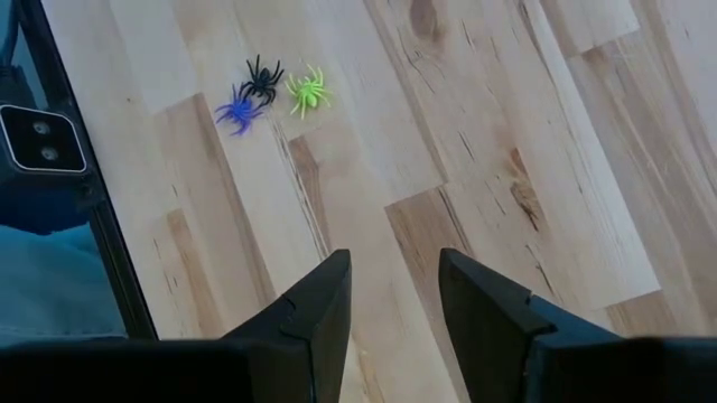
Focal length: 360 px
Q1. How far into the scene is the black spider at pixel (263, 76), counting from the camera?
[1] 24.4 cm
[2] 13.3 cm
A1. [1] 24.4 cm

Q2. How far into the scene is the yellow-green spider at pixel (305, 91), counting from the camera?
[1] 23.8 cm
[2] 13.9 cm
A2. [1] 23.8 cm

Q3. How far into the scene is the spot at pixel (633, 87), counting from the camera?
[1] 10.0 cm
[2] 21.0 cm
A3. [2] 21.0 cm

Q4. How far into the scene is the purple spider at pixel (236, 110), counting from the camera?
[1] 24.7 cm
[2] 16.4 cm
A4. [1] 24.7 cm

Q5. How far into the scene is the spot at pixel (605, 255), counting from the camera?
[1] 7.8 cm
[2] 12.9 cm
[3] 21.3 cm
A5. [3] 21.3 cm

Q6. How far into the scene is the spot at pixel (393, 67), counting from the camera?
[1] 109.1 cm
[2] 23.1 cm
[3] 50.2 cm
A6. [2] 23.1 cm

